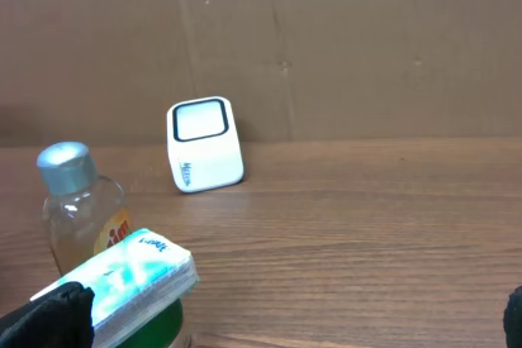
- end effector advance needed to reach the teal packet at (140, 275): 10.6 cm
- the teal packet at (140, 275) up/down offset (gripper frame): down 8.4 cm
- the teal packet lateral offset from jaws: left 9.4 cm
